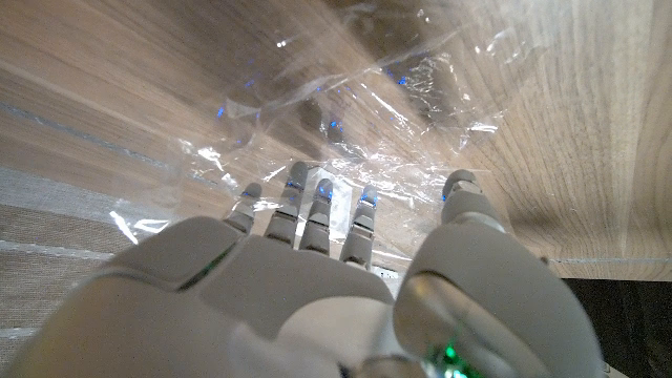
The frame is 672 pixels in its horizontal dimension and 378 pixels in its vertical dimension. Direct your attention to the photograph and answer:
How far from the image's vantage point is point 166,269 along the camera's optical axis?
2.28 inches

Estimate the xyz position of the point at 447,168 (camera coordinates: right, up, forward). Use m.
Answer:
(0.093, 0.019, 0.186)

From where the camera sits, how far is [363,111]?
0.149m

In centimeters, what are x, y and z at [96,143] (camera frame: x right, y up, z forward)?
(-24.0, 4.8, 23.7)

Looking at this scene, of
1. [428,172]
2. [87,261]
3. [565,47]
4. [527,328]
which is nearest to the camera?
[527,328]

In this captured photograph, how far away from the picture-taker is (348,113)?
0.501 ft

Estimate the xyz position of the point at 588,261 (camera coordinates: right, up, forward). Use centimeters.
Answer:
(41.9, -10.1, 37.9)

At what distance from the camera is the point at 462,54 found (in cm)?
11.0

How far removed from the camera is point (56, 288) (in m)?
0.349

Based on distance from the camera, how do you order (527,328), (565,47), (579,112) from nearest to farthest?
(527,328) < (565,47) < (579,112)

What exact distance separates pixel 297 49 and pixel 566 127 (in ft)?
0.543

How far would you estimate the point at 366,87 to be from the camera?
133 mm

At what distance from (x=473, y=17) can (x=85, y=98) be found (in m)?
0.255

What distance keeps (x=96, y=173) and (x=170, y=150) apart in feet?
0.583

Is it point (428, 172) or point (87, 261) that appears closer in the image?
point (428, 172)

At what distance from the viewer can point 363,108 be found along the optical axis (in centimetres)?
14.7

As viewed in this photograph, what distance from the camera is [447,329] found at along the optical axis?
4.7 centimetres

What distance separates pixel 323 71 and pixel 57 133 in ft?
0.930

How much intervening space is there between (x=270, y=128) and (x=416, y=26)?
11.4cm

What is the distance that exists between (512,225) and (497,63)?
24.8cm

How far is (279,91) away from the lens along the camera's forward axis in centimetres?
14.4

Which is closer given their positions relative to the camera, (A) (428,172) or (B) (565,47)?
(B) (565,47)

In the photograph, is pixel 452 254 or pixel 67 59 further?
pixel 67 59
